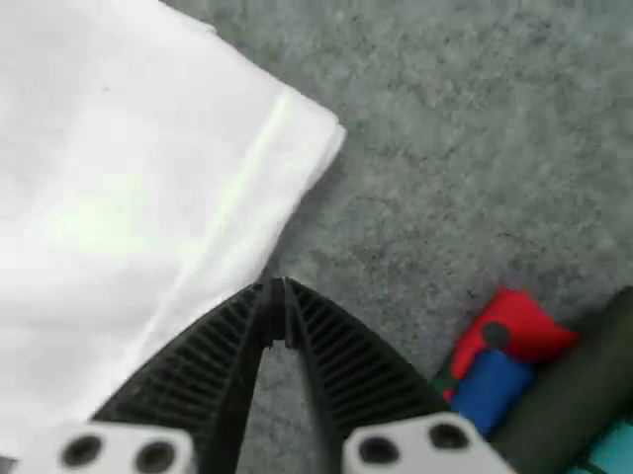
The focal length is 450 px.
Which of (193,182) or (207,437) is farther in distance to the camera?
(193,182)

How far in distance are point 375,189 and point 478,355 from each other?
6.7cm

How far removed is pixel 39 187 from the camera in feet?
0.458

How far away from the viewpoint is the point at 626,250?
0.545 ft

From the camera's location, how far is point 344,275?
0.519ft

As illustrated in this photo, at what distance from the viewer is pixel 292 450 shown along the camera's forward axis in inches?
6.76

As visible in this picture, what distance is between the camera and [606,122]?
0.155 m

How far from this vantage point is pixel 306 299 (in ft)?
0.408

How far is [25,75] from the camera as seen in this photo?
0.134 m

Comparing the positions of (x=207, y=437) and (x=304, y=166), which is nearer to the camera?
(x=207, y=437)

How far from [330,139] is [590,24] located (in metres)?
0.093

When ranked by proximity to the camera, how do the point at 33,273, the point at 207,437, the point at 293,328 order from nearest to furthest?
the point at 207,437 < the point at 293,328 < the point at 33,273

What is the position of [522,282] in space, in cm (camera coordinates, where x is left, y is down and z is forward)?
(-7.8, 1.8, 16.5)

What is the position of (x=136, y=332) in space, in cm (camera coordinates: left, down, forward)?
(5.9, 3.4, 15.2)

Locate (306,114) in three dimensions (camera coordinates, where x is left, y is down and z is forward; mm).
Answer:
(2, -38, 144)

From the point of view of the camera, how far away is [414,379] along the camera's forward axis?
9.2 cm

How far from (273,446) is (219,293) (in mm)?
65

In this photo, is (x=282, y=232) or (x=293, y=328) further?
(x=282, y=232)

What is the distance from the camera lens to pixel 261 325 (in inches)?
4.62

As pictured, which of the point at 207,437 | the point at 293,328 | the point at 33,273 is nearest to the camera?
the point at 207,437

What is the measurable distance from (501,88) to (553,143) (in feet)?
0.089

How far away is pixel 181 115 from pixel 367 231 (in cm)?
7.2

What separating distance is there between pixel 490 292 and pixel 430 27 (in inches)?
3.71
